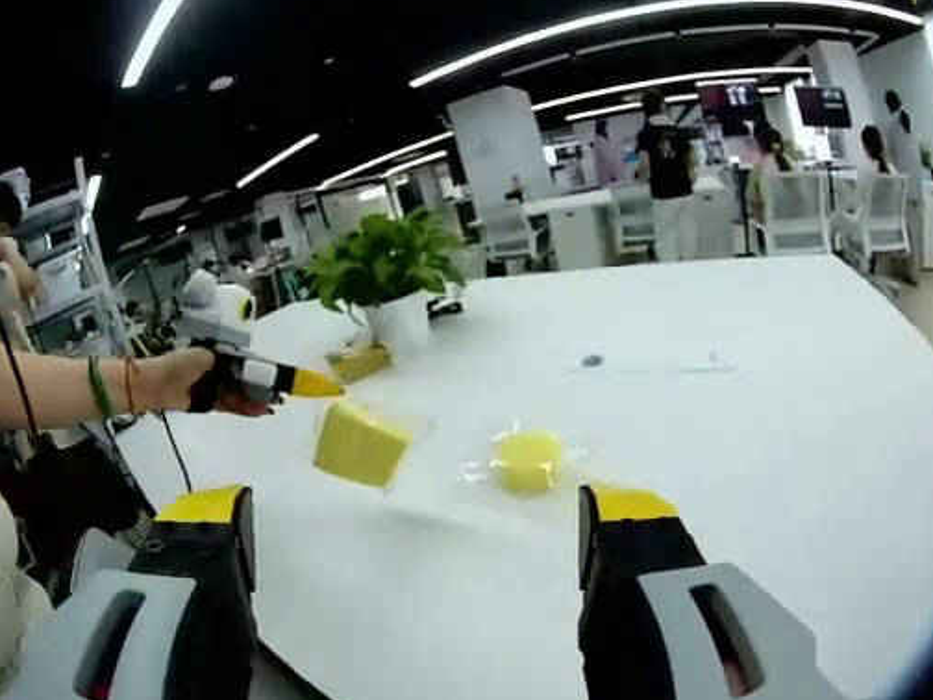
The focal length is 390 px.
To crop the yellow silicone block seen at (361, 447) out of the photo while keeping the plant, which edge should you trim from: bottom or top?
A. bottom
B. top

A.

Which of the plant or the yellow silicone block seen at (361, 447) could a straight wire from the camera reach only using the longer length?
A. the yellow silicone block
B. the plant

B.

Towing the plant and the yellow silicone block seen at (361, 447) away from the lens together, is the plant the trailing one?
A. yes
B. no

B.

